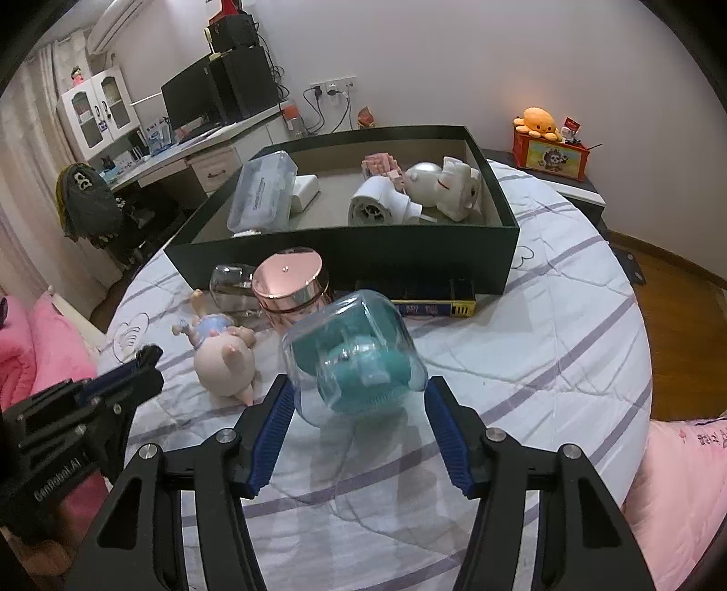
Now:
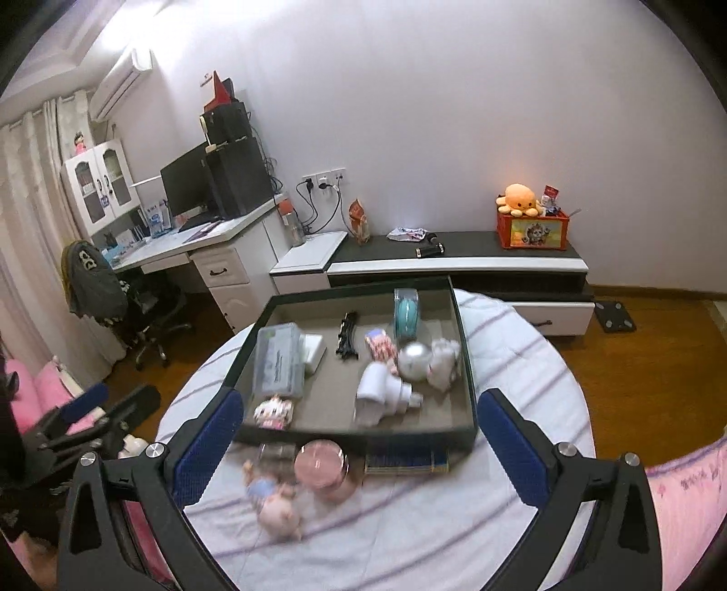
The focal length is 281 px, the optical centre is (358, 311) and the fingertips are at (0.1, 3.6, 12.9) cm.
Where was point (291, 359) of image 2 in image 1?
[276, 184]
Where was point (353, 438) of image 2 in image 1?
[339, 242]
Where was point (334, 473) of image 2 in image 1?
[306, 278]
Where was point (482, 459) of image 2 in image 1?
[519, 304]
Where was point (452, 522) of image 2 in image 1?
[485, 388]
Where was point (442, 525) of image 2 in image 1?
[472, 389]
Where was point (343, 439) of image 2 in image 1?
[326, 244]
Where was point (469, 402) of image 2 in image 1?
[496, 218]
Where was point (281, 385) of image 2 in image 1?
[261, 210]
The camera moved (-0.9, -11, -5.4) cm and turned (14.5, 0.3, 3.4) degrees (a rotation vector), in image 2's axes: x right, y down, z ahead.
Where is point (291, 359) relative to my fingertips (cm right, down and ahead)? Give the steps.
Same point in image 1: (276, 184)
Lens distortion: too large to triangulate
Depth by eye ≈ 32.3 cm
Right of the camera ≈ -7.9 cm
Down from the camera ≈ 5.7 cm
Offset = (right, down, depth) - fingertips = (-7.9, 5.7, 32.3) - (0.1, 3.6, 12.9) = (-8.0, 2.1, 19.4) cm
Is that point where the fingertips would close? no
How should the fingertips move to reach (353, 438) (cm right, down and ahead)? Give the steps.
Same point in image 1: (339, 242)
Lens distortion: too large to triangulate
Depth by eye ≈ 22.6 cm
Right of the camera ≈ -0.4 cm
Down from the camera ≈ 11.0 cm
Offset = (right, down, depth) - fingertips = (-0.4, 11.0, 22.6) - (0.1, 3.6, 12.9) = (-0.5, 7.4, 9.7) cm
Is that point where the fingertips would close? no
